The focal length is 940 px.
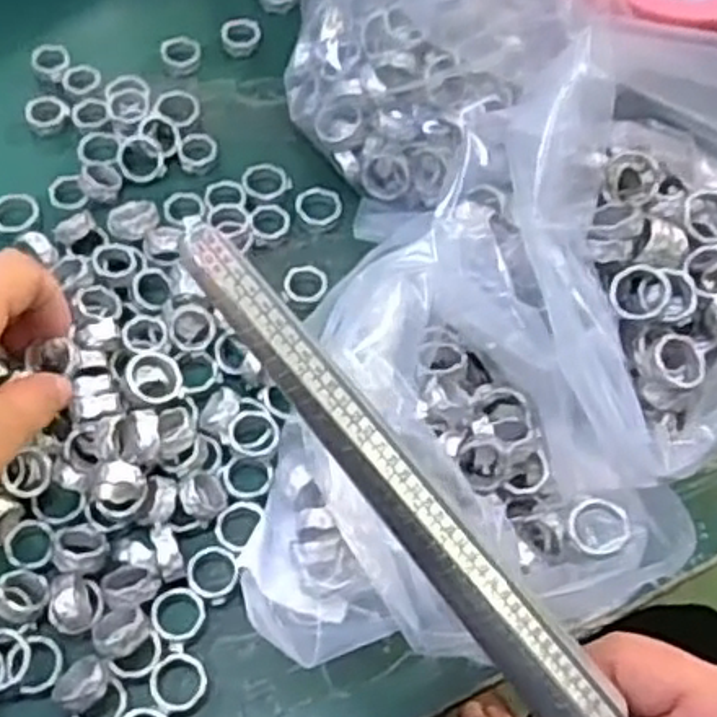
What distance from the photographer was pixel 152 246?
425 millimetres

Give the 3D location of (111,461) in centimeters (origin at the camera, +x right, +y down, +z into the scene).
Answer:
(-9.5, 4.0, 35.1)

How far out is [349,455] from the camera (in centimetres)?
23.0

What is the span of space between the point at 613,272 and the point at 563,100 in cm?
7.1

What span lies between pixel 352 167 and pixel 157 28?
0.154 meters

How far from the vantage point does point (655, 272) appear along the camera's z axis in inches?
14.32

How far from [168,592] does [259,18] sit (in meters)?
0.330

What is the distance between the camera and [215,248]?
0.703 feet

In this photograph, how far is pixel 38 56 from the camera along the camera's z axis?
0.493 metres

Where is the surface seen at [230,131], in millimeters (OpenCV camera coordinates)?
(-67, -115, 480)

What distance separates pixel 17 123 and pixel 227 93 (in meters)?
0.109

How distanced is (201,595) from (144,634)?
0.027 m

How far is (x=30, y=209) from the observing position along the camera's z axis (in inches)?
17.38

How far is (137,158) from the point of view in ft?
1.525

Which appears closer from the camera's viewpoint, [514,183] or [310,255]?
[514,183]

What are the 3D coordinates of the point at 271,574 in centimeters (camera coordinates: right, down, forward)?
(-3.4, 8.2, 34.8)

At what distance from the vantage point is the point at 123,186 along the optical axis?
45.2cm

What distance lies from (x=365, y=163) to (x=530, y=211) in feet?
0.425

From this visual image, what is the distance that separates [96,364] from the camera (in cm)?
38.8
